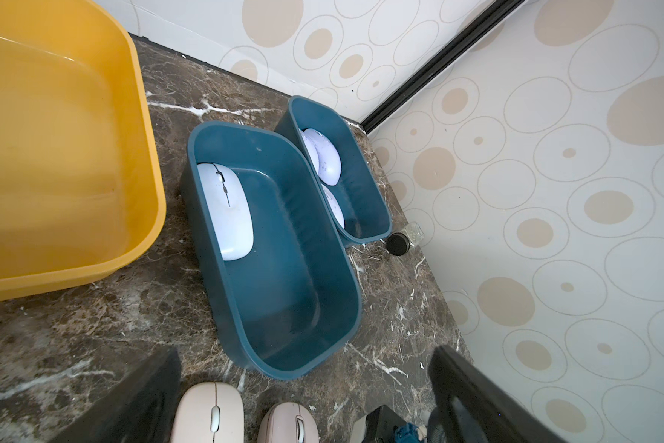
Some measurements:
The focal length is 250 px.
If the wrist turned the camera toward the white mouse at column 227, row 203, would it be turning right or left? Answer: left
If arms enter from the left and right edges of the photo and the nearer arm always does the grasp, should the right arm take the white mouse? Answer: no
